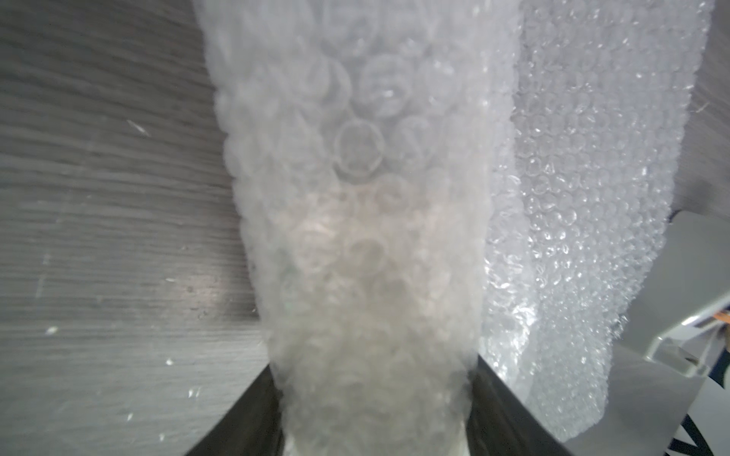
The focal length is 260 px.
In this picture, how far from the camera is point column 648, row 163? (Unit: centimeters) 13.9 centimeters.
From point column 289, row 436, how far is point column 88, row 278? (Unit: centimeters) That's roughly 8.1 centimeters.
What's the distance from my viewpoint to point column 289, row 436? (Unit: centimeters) 7.3 centimeters from the camera.
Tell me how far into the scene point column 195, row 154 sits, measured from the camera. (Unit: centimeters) I'd estimate 8.4 centimeters.
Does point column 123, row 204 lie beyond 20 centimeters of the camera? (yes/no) no
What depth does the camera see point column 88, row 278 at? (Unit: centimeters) I'd say 8.3 centimeters.
